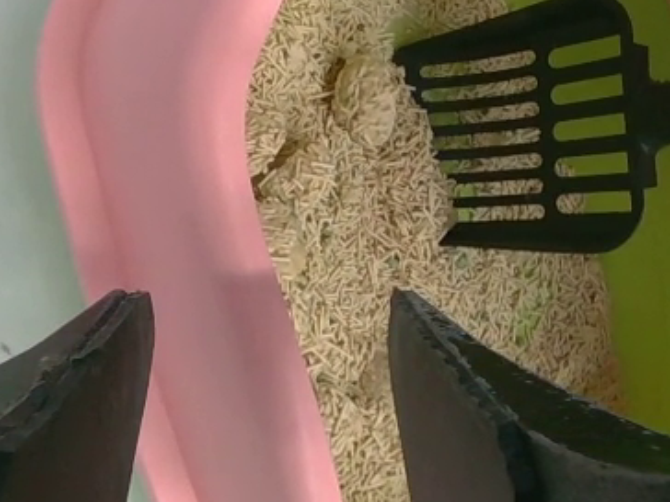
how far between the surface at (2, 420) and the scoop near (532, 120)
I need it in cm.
About 27.0 centimetres apart.
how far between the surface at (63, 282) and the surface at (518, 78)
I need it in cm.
About 20.7 centimetres apart.
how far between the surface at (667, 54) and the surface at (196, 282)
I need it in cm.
About 25.3 centimetres apart.
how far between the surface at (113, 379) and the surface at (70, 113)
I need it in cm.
About 11.5 centimetres apart.
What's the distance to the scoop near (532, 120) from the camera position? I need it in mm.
308 millimetres, roughly.
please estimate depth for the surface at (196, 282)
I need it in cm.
About 17.6 centimetres.
